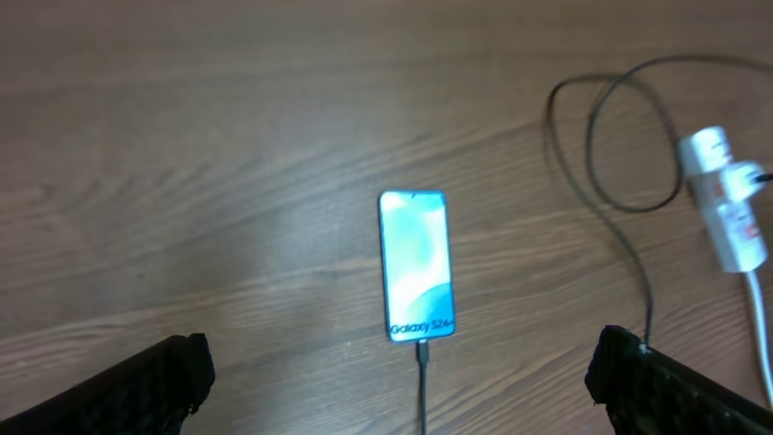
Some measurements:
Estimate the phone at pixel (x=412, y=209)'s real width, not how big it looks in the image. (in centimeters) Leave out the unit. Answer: 7.6
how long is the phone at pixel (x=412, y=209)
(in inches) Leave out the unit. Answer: 6.2
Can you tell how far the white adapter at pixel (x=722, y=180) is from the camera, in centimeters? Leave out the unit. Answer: 51.7
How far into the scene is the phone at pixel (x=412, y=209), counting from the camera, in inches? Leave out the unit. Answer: 16.8
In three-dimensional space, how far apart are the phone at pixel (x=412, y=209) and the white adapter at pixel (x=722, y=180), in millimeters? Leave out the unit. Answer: 432
